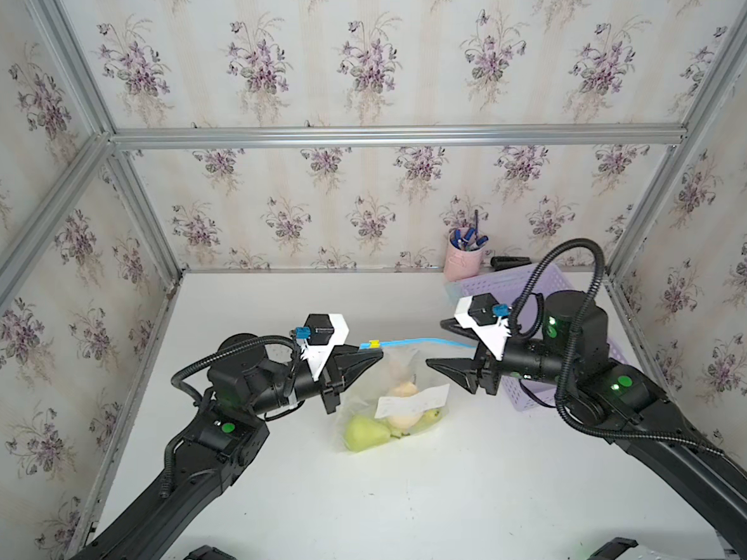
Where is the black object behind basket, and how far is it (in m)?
(498, 263), 1.249 m
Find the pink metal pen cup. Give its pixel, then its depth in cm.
(458, 263), 115.0 cm
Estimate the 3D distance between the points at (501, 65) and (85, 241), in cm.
88.4
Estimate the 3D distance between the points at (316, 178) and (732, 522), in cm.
94.7
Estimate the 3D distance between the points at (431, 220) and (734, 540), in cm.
87.8
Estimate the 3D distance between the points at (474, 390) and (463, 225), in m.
0.655
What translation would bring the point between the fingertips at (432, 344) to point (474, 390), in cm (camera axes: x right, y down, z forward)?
5.1, 5.8, -5.3
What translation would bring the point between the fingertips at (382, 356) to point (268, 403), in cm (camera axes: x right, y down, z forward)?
-14.9, 5.6, -5.6
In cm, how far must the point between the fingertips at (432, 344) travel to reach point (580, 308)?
21.6
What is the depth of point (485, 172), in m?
1.063
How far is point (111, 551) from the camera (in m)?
0.431
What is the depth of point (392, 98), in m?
0.939
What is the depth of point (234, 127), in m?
0.962
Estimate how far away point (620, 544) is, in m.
0.685
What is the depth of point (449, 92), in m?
0.932
